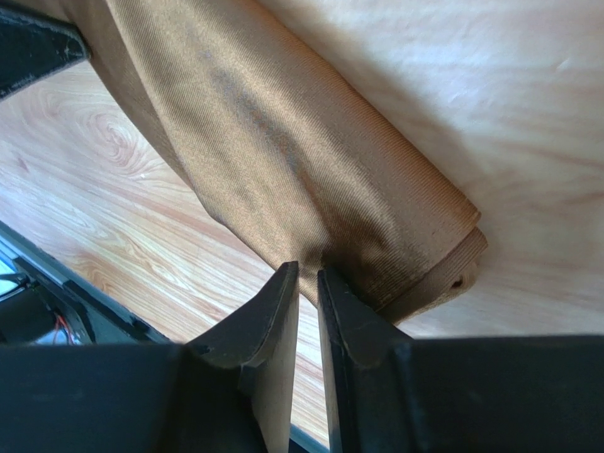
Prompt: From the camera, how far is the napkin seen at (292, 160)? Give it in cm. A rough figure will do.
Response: 12

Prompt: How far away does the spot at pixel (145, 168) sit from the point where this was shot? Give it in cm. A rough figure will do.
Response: 22

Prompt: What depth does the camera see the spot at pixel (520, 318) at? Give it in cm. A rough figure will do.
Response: 12

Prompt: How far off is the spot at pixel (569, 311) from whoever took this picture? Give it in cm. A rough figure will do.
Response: 11

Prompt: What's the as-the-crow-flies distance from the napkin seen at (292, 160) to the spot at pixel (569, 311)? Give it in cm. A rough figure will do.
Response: 9

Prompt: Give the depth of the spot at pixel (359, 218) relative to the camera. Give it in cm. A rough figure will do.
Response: 12

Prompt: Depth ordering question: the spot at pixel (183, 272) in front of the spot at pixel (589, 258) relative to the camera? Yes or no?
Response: no

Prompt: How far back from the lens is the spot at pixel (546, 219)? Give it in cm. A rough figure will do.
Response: 10

